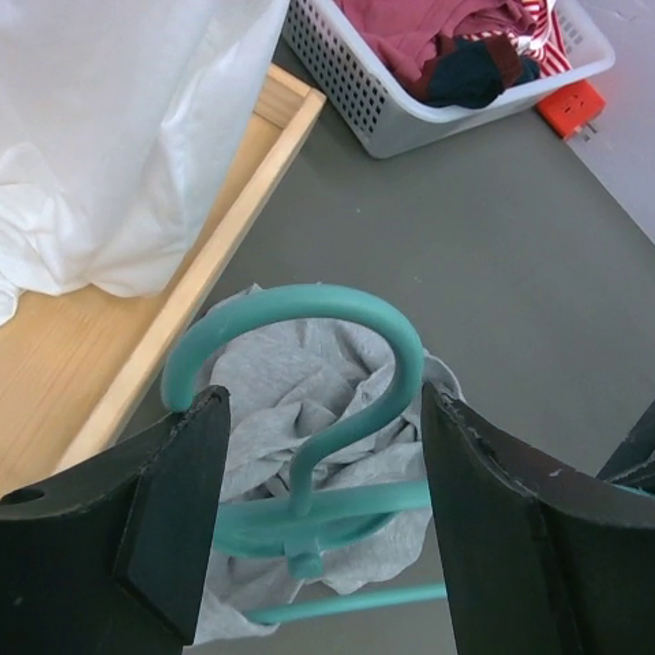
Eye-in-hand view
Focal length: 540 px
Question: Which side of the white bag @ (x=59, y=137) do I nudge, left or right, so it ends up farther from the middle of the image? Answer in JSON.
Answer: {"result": "right"}

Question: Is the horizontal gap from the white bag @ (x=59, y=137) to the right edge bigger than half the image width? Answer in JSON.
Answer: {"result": "yes"}

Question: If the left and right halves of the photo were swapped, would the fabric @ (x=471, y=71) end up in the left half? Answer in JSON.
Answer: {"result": "yes"}

